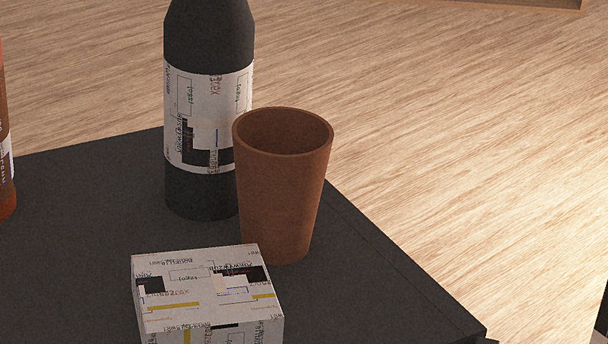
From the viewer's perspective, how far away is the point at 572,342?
4.545 feet

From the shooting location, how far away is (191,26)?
63.7 cm

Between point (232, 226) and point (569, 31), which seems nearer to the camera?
point (232, 226)

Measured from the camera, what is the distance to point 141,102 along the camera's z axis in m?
1.887

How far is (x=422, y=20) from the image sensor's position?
2317mm

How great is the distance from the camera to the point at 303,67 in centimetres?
206.5

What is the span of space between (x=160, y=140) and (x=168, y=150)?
0.110m

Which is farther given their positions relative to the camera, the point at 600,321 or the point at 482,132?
the point at 482,132

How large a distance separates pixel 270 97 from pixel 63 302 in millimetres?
1336

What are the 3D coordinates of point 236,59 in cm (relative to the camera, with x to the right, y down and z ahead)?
(-4.3, -7.3, 65.2)

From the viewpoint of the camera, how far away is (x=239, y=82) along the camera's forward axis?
2.174 feet

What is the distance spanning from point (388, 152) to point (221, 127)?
1140 millimetres

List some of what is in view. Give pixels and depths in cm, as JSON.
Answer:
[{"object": "cup", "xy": [279, 179], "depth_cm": 62.8}]

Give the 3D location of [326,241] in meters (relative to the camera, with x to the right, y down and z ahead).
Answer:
(0.016, 0.048, 0.700)

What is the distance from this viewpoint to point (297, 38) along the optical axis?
2184mm

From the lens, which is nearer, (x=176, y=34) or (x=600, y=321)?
(x=176, y=34)

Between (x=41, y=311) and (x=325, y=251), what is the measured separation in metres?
0.192

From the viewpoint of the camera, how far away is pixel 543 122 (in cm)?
193.2
